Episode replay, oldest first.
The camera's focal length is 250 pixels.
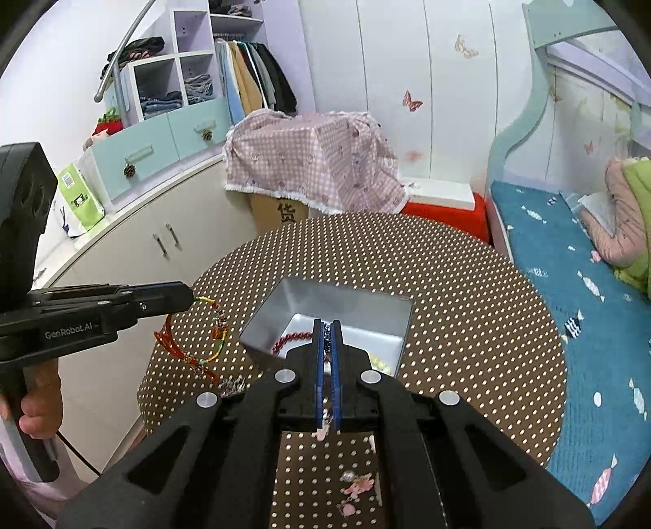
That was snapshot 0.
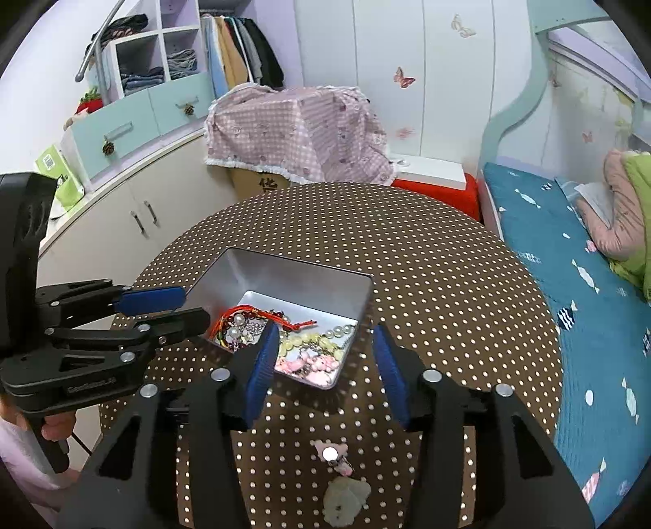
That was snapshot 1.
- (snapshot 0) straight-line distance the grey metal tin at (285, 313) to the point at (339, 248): 172 millimeters
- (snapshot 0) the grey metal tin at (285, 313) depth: 294 millimeters
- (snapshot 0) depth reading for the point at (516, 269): 318 millimeters
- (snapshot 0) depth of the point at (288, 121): 1183 millimeters
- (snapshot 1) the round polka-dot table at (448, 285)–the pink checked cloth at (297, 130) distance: 791 millimeters
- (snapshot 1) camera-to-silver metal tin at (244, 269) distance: 249 millimeters
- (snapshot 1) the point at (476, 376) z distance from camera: 178 millimeters
